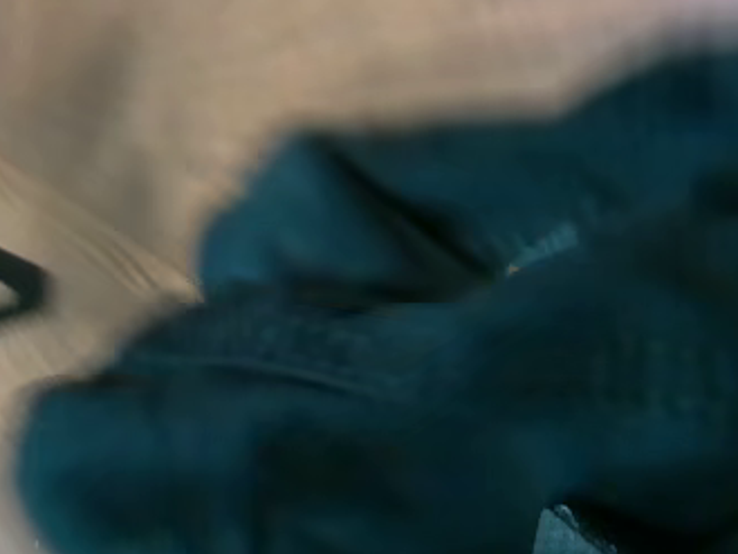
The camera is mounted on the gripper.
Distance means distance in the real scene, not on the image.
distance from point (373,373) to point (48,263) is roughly 0.247 metres
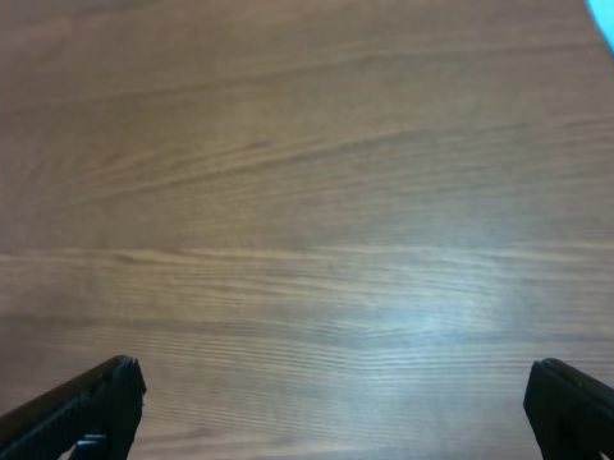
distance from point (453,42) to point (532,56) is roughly 0.081 metres
